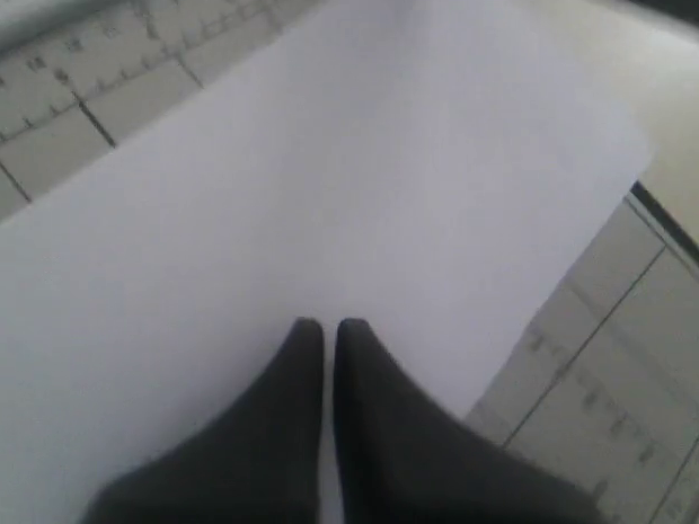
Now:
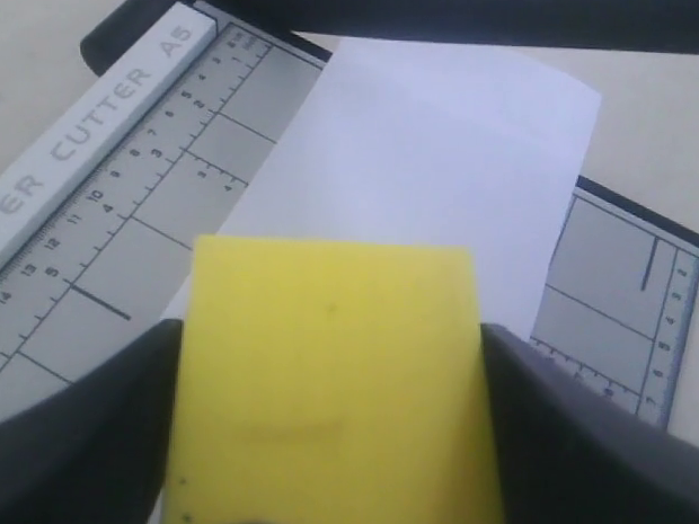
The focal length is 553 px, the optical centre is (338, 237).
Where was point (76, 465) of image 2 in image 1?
on the gripper
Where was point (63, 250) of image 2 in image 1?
[84, 59]
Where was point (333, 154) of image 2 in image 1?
[426, 81]
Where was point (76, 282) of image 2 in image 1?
[86, 101]
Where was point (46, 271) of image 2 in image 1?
[56, 73]
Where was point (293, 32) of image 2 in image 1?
out of view
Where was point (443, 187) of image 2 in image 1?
[535, 166]
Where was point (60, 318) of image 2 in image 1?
[52, 133]
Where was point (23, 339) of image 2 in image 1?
out of view
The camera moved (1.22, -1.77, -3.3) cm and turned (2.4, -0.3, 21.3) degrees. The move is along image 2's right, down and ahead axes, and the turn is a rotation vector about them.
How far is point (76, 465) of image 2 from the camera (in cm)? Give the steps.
Same point in image 1: it moves with the camera, so can't triangulate
Depth ≈ 7.4 cm
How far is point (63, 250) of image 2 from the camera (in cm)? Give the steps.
Same point in image 1: (84, 59)
Lens distortion: small
Without the rotation = (84, 59) rotated by (-2.4, 0.3, -21.3) degrees = (47, 186)
Disparity in y = 186 − 250 = -64 px
Pixels from centre = 186 − 237 = -51 px
Depth = (focal length × move down − pixels from centre × move ahead) ÷ disparity = (553 × (-1.77) − (-51) × (-3.3)) ÷ (-64) = (-978.81 − 168.3) ÷ (-64) = -1147.11 ÷ (-64) = 17.9 cm
